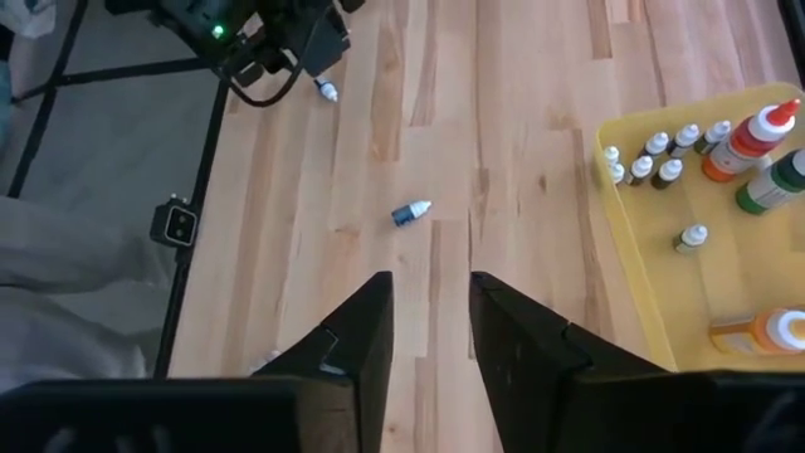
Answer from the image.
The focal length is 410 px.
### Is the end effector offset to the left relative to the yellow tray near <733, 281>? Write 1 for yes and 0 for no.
1

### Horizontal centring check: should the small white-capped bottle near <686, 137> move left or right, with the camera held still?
left

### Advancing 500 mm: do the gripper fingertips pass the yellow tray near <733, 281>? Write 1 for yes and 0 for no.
1

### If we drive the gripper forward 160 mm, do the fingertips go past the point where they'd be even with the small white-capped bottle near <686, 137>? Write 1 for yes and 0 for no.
0

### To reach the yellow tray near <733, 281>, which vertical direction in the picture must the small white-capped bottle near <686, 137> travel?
down

